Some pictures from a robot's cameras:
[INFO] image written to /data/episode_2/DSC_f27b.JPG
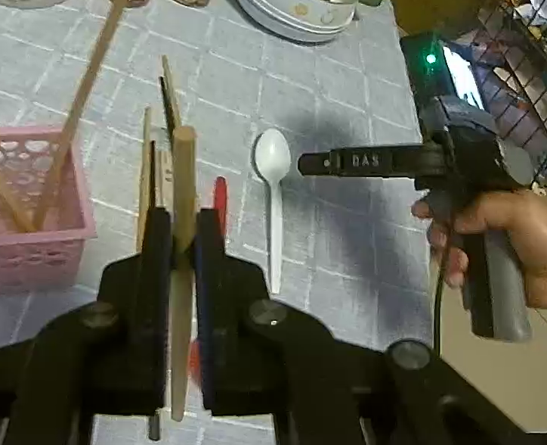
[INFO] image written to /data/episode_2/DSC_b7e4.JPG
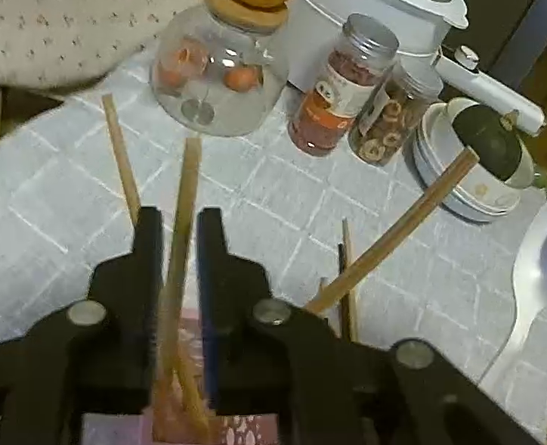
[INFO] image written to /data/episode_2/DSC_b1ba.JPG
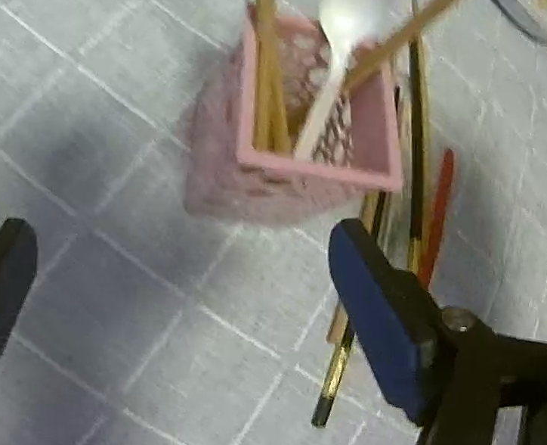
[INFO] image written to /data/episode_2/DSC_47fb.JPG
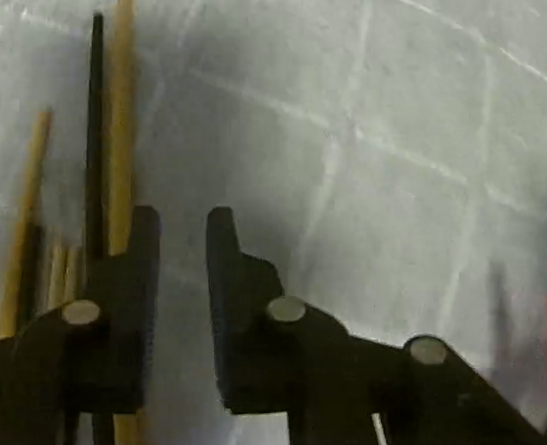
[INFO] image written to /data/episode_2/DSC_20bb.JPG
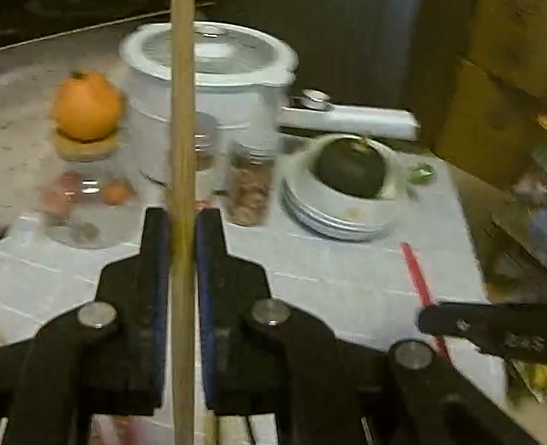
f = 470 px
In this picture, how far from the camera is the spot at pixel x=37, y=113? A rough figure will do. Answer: 65 cm
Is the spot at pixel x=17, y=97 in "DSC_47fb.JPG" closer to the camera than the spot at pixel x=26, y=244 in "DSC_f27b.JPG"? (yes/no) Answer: Yes
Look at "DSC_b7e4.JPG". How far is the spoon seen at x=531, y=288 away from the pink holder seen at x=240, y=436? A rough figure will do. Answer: 16 cm
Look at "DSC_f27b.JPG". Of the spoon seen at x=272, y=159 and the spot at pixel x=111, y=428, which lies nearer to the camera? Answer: The spot at pixel x=111, y=428
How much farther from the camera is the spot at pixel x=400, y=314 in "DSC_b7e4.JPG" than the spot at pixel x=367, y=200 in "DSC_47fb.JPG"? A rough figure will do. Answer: 24 cm
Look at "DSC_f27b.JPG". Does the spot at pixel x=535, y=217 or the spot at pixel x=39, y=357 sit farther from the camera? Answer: The spot at pixel x=535, y=217
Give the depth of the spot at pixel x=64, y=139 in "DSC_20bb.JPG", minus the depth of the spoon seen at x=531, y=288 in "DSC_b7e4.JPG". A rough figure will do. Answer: 30 cm
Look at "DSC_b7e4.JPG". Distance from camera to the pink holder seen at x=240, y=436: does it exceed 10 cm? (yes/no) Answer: Yes
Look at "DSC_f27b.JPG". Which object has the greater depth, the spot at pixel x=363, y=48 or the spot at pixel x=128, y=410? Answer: The spot at pixel x=363, y=48
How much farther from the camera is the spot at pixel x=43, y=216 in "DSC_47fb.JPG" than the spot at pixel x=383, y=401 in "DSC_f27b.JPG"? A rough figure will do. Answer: 7 cm
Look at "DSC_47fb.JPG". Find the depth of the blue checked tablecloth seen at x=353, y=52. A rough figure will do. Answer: 18 cm
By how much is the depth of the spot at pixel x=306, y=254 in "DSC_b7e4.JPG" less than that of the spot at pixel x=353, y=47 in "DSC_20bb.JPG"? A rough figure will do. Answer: 43 cm
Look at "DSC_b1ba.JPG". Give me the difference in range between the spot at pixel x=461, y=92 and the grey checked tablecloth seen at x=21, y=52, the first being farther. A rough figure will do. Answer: 15 cm
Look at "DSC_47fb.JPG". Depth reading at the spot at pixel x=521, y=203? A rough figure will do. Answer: 20 cm
